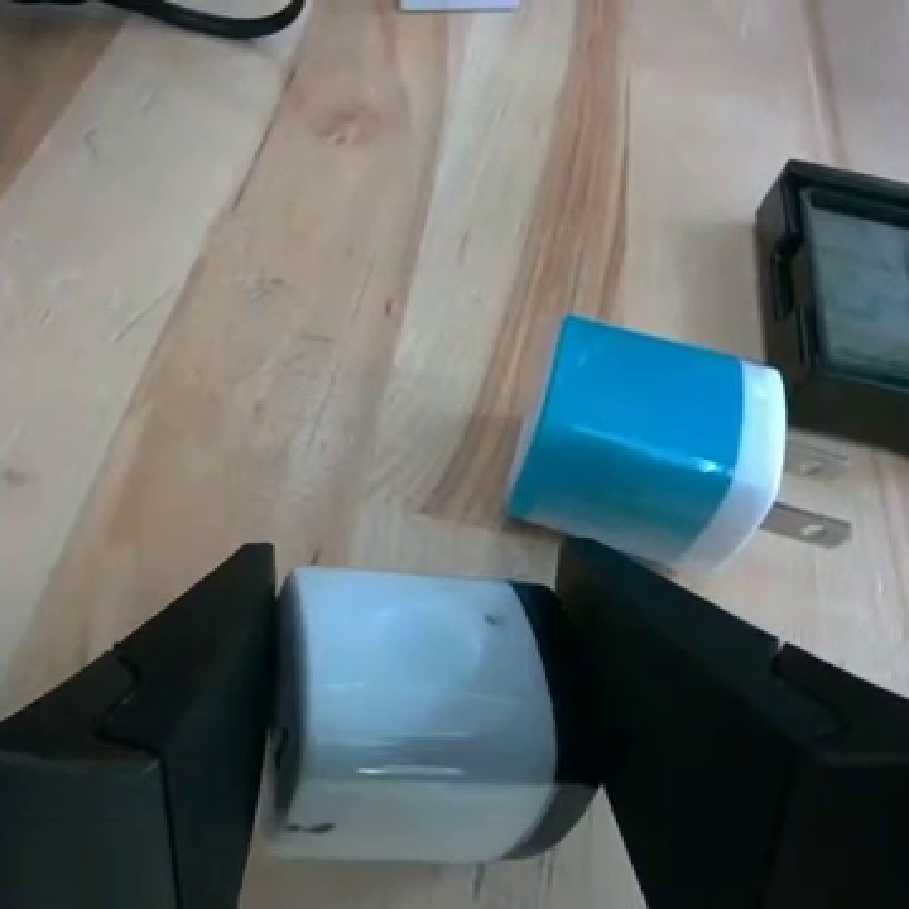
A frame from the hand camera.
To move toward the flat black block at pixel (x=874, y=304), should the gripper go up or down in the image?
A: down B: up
B
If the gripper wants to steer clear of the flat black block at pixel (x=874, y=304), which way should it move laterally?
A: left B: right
A
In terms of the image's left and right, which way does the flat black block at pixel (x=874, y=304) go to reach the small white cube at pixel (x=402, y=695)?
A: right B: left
B
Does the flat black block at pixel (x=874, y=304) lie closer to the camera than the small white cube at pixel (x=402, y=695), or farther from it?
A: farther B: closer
A
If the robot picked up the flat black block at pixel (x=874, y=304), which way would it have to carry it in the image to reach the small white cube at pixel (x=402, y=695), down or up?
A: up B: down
B
